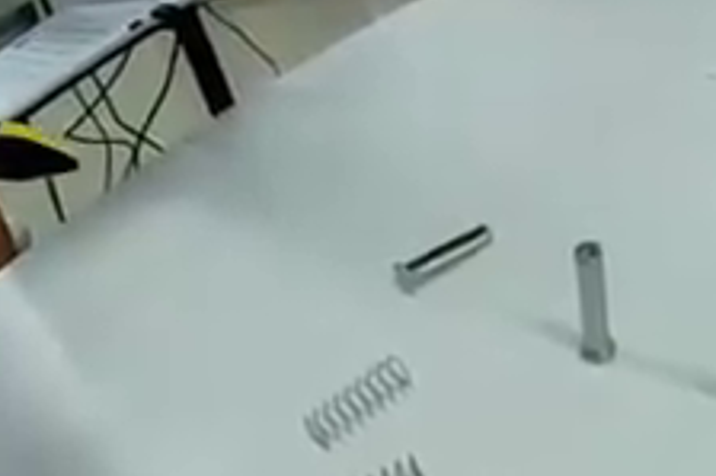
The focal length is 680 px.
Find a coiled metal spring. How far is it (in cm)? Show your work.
Position in the image: (378, 384)
Endpoints: (311, 436), (404, 369)
Size in the image = √((404 - 311)² + (436 - 369)²) = 115 px
Real size ≈ 5.5 cm
Depth = focal length · real size / size in the image = 680 · 5.5 / 115 = 32.5 cm
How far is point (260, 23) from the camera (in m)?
4.137
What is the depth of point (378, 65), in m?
0.671
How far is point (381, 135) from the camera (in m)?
0.535
